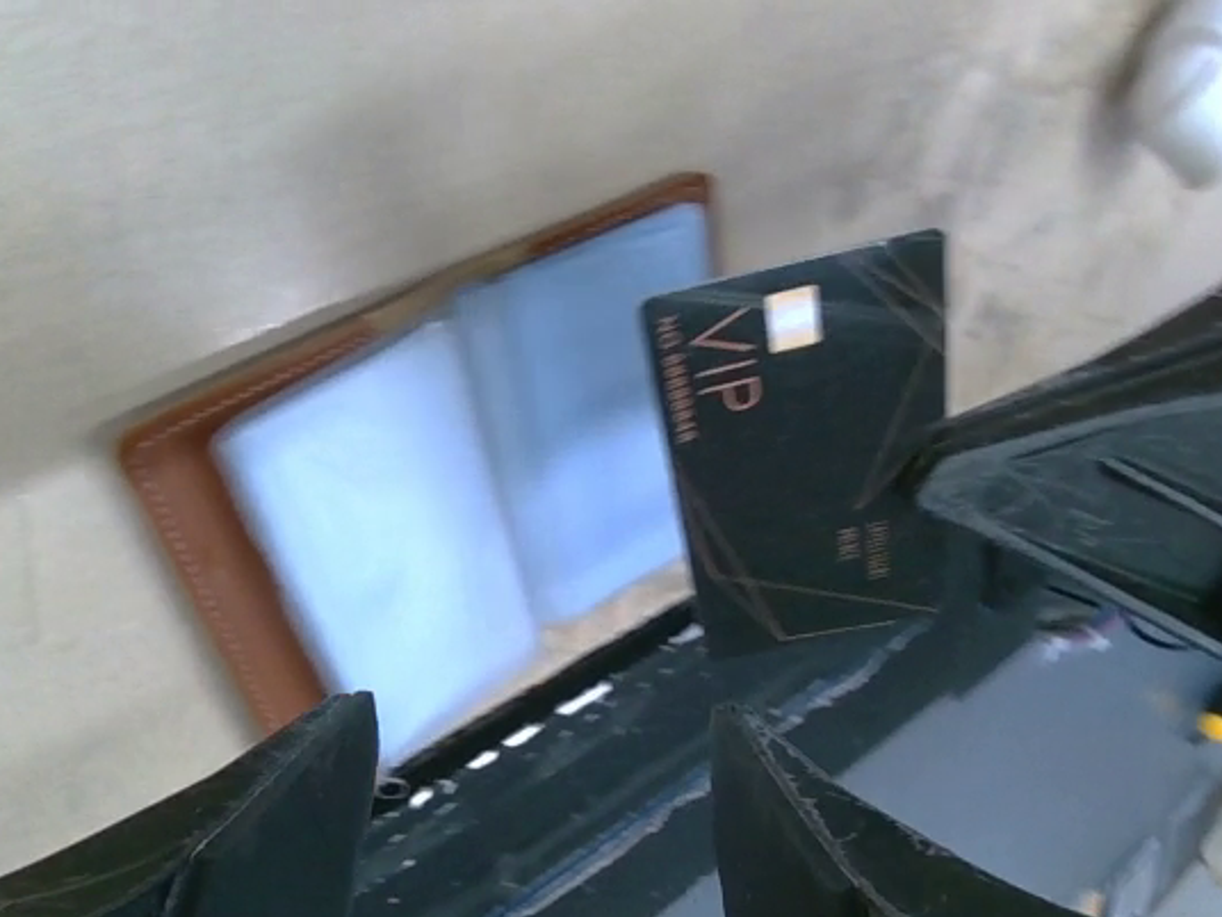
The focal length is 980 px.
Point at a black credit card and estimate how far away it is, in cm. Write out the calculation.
Position in the image: (794, 347)
Edge pixels: (674, 473), (934, 424)
Span in the image = √((934 - 674)² + (473 - 424)²) = 265 px
Real span ≈ 5.0 cm
Distance = focal length · real span / span in the image = 980 · 5.0 / 265 = 18.5 cm
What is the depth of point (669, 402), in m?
0.173
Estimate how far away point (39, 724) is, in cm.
20.0
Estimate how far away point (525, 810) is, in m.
0.299
